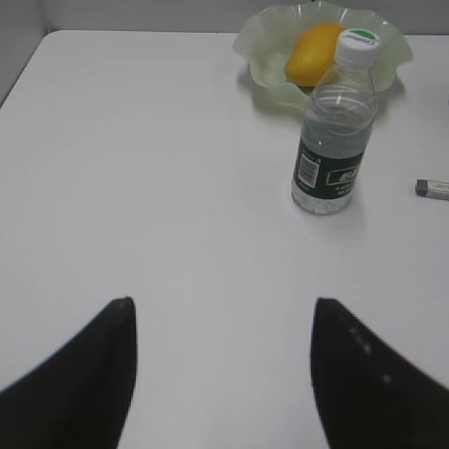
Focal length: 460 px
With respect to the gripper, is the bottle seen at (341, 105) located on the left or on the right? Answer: Right.
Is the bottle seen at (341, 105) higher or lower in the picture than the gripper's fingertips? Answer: Higher.
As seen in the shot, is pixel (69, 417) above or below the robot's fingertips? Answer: Below.
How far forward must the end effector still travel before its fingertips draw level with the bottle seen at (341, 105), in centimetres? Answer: 27.3 cm.
